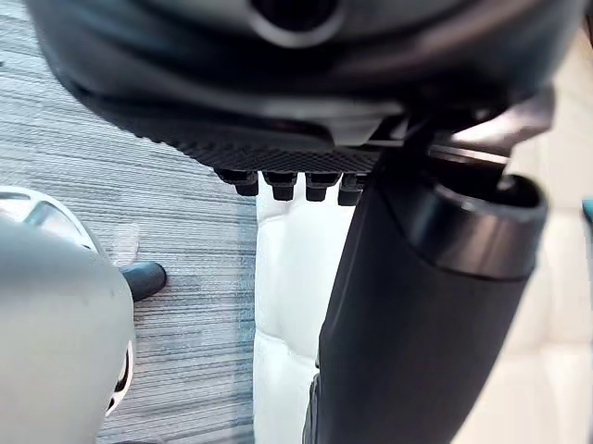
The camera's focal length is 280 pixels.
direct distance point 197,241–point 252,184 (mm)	519
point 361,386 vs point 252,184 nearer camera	point 361,386
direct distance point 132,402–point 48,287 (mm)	491
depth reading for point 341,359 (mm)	65
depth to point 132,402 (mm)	521
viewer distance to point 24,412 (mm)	135
